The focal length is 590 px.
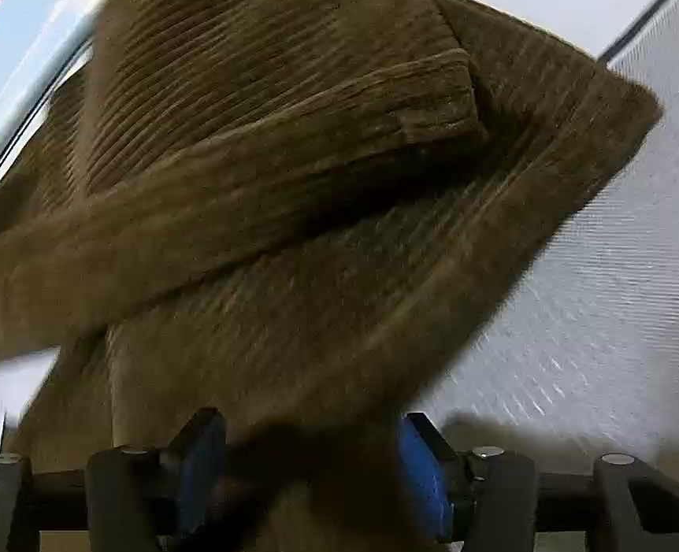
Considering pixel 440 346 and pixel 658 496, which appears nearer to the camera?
pixel 658 496

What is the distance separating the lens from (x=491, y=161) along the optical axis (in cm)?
17.9

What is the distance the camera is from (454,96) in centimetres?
16.8

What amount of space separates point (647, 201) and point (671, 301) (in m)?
0.04

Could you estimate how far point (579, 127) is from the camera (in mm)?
182

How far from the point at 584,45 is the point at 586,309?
0.10 meters

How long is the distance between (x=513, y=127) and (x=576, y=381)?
3.27 inches

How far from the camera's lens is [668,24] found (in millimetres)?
186

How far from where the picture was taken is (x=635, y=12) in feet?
0.64

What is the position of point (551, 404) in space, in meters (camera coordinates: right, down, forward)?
(0.067, 0.040, 0.175)

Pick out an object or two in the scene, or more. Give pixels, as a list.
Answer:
- pants [287,135]

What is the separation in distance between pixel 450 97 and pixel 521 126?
2.8cm

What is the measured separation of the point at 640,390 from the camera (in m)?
0.16

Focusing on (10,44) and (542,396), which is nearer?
(542,396)

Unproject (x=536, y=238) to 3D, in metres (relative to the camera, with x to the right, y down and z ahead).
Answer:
(0.062, -0.012, 0.178)

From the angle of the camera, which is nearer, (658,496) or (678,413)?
(658,496)

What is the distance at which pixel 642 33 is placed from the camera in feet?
0.63

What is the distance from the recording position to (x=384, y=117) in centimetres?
17.2
